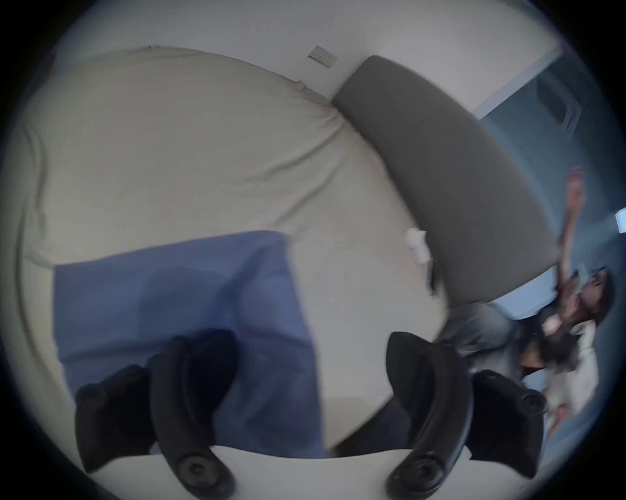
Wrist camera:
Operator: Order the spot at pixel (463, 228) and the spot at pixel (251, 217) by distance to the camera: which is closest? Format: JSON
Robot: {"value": "spot at pixel (251, 217)"}
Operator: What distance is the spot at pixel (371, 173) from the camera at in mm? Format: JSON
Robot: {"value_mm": 614}
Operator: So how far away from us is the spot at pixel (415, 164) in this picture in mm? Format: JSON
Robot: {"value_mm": 642}
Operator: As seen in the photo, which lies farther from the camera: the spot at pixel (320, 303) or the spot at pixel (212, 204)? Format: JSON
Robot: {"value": "spot at pixel (320, 303)"}
